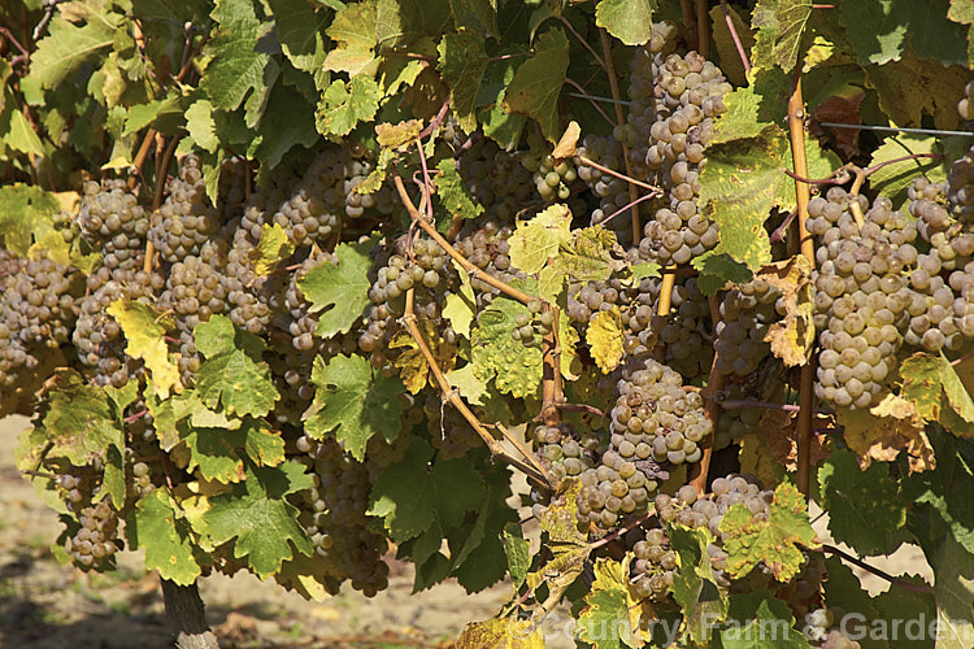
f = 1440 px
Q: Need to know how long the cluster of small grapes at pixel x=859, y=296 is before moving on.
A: 5.4 in.
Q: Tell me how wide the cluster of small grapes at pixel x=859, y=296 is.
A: 2.8 in.
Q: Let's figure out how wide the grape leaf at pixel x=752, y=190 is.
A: 3.7 in.
